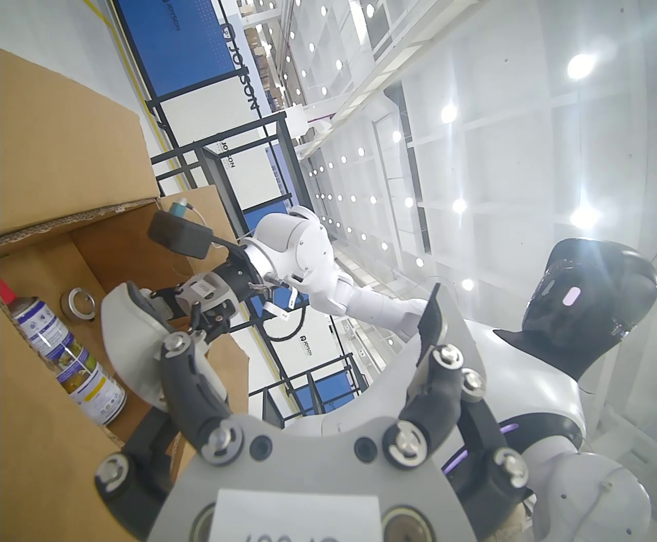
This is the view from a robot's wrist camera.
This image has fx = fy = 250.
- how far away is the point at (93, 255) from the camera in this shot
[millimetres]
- It's 388 millimetres away.
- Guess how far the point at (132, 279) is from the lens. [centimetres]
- About 41.4 centimetres from the camera.
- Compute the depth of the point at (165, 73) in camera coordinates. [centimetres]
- 236.1 centimetres from the camera.
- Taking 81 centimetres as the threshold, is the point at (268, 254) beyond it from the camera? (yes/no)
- no
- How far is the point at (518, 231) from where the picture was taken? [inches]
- 162.8 inches from the camera.
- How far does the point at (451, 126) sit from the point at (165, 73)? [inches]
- Around 183.0 inches.
